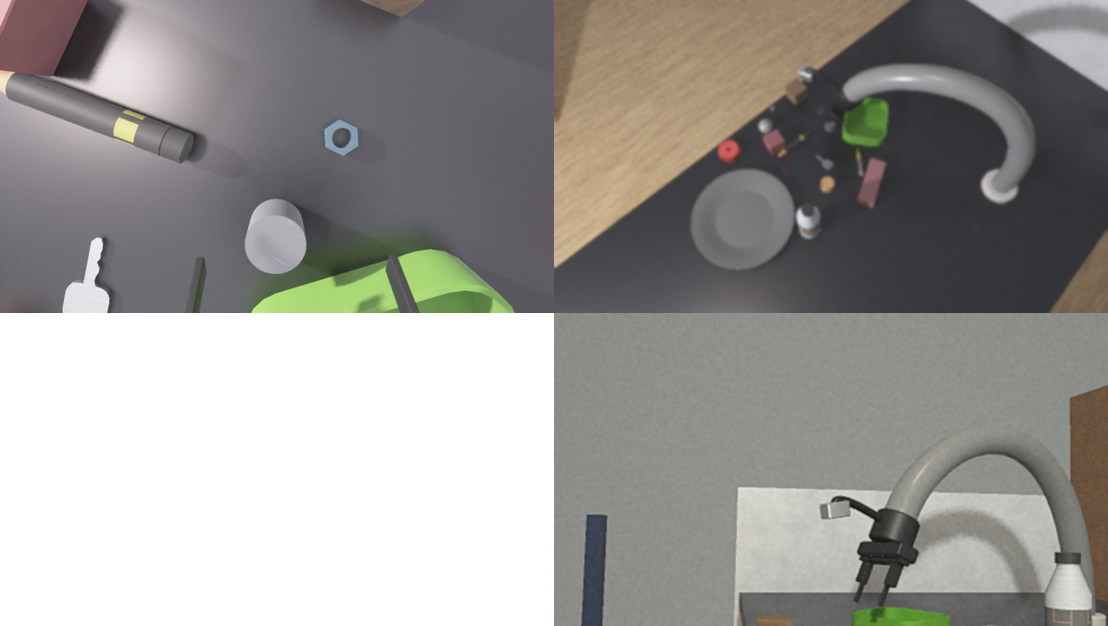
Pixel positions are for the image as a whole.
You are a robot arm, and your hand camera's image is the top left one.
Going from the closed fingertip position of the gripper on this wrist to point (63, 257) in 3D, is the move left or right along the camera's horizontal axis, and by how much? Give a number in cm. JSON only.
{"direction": "left", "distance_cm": 13.1}

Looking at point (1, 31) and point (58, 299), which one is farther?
point (58, 299)

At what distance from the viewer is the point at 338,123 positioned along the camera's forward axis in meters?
0.183

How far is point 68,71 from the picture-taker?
0.622 feet

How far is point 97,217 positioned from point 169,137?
69 millimetres

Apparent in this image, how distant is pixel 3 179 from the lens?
0.199 meters

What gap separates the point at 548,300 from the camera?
204mm

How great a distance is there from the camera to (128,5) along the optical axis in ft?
0.604

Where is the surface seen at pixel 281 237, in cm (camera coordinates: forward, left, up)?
(17.0, -0.2, -3.9)

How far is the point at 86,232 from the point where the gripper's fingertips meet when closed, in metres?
0.135

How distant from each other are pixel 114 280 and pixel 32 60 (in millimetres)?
126

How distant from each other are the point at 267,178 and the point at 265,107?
0.127 feet

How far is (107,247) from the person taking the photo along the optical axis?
0.668ft

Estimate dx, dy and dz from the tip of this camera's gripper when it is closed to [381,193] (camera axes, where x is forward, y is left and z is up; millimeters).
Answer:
(62, -51, 20)

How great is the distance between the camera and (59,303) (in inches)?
8.24

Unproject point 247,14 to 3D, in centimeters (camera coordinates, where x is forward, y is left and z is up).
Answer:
(18.4, 1.5, 7.4)

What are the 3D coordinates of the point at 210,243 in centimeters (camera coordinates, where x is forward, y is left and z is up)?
(20.2, 3.8, -5.0)

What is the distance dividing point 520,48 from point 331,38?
0.322ft

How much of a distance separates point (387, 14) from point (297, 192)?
0.105 m

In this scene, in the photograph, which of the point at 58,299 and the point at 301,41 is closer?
the point at 301,41

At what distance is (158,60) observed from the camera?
18.8 centimetres

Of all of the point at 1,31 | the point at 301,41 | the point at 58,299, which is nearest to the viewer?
the point at 1,31

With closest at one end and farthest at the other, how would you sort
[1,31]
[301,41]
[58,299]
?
[1,31] < [301,41] < [58,299]

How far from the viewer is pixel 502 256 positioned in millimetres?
201

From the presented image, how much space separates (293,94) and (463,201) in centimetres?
11.1

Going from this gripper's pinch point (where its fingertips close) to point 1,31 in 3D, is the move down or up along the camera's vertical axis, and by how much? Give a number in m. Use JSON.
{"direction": "up", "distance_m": 0.092}
